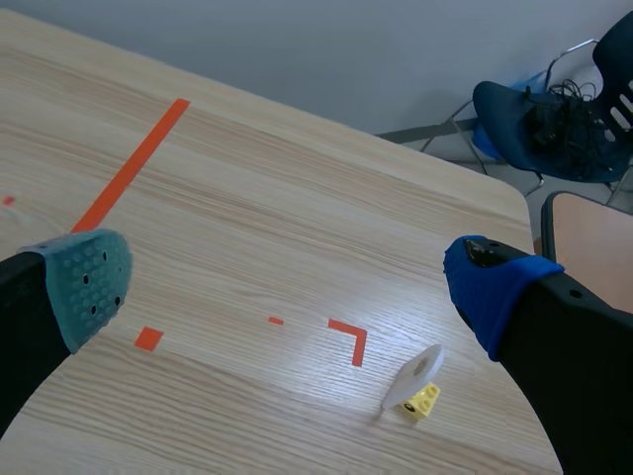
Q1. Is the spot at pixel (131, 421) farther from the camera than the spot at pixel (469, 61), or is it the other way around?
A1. the spot at pixel (469, 61)

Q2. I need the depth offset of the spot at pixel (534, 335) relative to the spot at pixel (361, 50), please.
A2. -1.14m

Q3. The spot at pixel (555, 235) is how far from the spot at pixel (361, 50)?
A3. 0.91m

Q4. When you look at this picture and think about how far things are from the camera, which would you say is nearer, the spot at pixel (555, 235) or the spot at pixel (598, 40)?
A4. the spot at pixel (555, 235)

